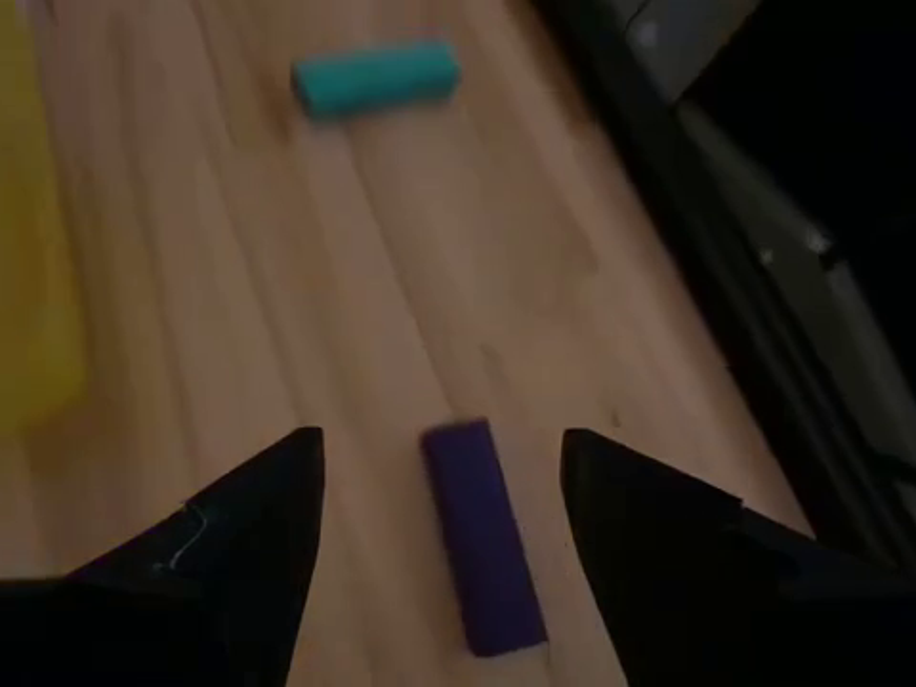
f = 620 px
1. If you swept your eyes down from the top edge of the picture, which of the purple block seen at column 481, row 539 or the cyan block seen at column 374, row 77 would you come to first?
the cyan block
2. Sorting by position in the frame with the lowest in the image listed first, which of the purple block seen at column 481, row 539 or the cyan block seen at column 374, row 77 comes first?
the purple block
